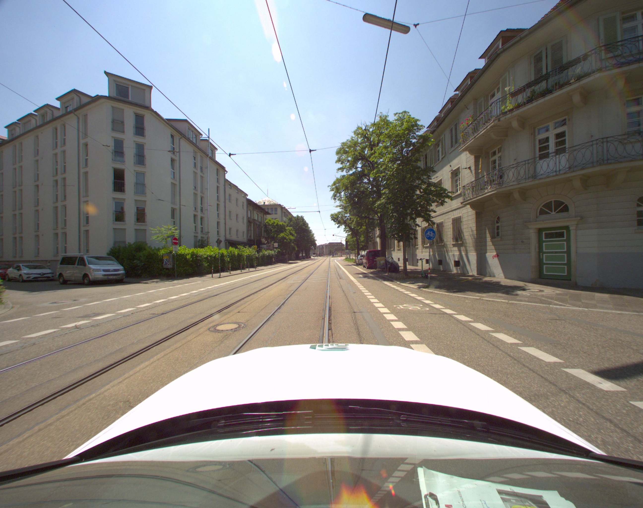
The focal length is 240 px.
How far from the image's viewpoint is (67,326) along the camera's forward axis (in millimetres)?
5404

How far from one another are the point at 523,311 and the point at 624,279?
6.18 metres

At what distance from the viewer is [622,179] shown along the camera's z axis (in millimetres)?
9089

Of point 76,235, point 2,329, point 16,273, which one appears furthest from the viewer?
point 76,235

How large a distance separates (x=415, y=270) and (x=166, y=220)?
82.2 ft

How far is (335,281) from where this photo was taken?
14.2 meters

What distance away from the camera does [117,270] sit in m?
16.0

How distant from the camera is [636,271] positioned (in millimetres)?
8911

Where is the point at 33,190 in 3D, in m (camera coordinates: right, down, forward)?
(-32.25, -6.77, 26.55)

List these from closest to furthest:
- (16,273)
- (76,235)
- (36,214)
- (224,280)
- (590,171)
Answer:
1. (590,171)
2. (224,280)
3. (16,273)
4. (76,235)
5. (36,214)

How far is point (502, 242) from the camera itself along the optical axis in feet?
41.7

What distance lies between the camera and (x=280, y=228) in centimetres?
5593

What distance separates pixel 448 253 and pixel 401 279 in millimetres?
5841

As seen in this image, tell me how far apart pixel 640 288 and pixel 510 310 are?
262 inches

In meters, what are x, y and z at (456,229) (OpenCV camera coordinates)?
(9.27, -1.62, 17.15)

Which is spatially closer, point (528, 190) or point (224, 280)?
point (528, 190)

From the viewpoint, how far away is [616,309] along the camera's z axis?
6.85 meters

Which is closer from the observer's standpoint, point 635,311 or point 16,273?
point 635,311

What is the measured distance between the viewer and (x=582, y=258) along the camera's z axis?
974 cm

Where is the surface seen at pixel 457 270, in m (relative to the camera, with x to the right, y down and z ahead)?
(9.13, 1.24, 16.68)

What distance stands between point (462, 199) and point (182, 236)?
2814cm

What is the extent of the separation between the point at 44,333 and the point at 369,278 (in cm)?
1418

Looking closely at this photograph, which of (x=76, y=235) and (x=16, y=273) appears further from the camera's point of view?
(x=76, y=235)
